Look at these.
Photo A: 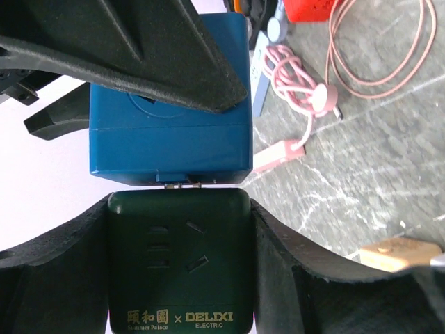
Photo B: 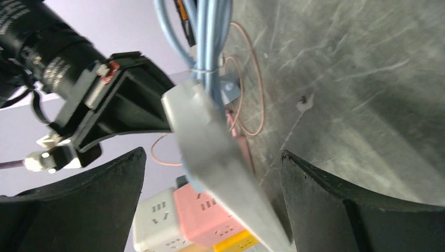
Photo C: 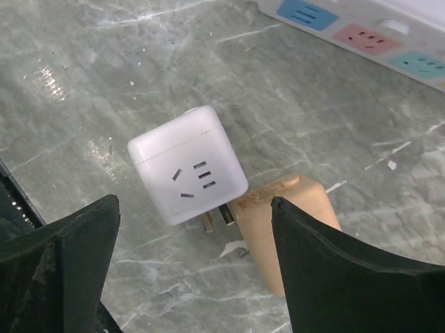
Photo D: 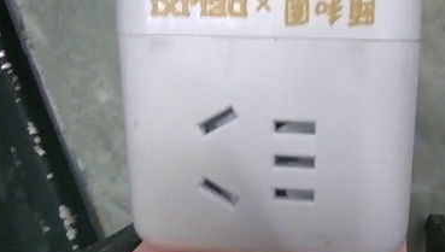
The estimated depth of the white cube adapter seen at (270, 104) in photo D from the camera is 0.090 meters.
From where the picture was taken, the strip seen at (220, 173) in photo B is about 0.133 meters away.
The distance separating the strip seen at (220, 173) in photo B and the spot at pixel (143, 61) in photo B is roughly 0.142 meters.
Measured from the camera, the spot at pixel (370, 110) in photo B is 0.142 meters away.
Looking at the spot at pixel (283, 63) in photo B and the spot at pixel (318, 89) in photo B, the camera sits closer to the spot at pixel (318, 89) in photo B.
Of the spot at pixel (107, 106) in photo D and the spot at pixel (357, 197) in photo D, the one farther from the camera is the spot at pixel (107, 106) in photo D.
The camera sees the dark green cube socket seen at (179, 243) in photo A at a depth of 0.109 meters.
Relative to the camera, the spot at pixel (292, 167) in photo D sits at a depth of 0.090 meters.
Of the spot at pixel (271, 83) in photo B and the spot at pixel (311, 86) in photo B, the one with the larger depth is the spot at pixel (271, 83) in photo B.
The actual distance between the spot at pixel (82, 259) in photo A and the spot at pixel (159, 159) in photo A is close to 0.041 meters.
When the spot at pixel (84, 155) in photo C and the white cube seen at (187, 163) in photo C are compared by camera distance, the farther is the spot at pixel (84, 155) in photo C.
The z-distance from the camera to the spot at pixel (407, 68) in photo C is 0.216 meters.
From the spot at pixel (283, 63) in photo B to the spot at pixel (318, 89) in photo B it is 0.057 meters.
